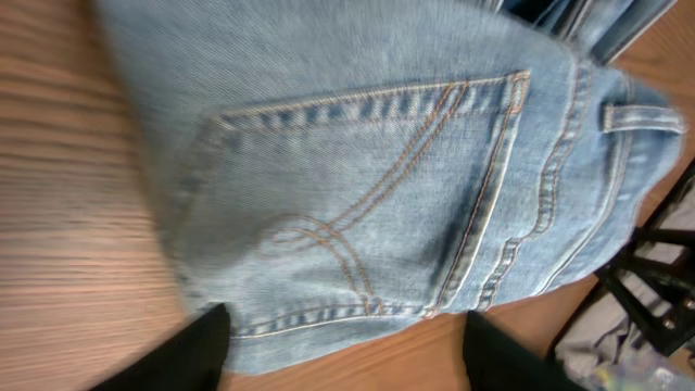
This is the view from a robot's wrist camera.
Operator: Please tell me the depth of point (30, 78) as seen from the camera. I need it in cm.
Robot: 11.4
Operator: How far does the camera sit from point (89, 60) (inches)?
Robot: 4.7
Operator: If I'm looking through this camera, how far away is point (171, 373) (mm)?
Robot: 67
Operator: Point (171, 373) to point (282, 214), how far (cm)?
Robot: 10.2
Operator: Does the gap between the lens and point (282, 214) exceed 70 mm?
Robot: yep
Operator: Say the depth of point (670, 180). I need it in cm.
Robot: 49.0
